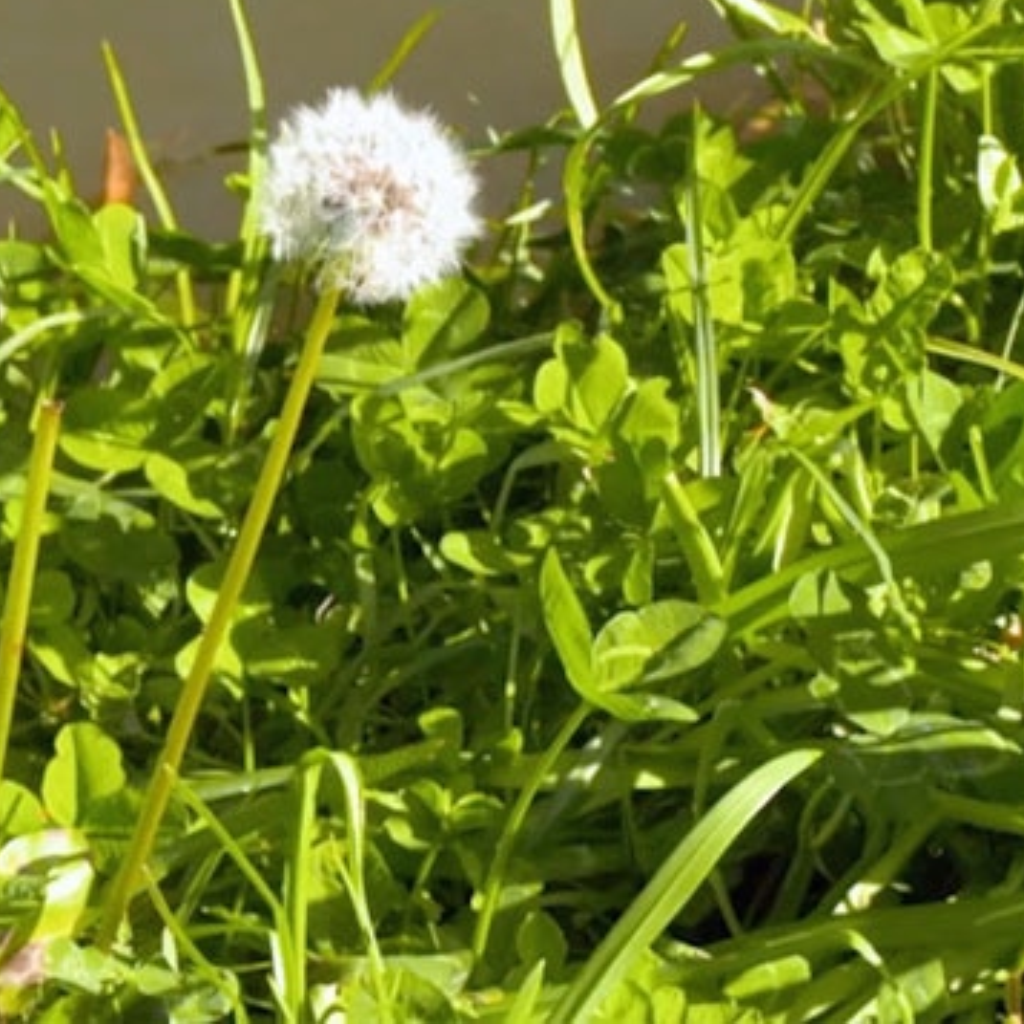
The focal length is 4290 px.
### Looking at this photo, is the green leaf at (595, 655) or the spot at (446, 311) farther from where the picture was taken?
The spot at (446, 311)

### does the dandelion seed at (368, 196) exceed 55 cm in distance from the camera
Yes

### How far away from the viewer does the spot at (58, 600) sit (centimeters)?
88.6 cm

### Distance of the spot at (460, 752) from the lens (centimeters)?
85.9 cm

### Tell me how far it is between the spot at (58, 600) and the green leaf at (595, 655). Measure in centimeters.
13.6 cm

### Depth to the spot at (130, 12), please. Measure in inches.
47.1 in

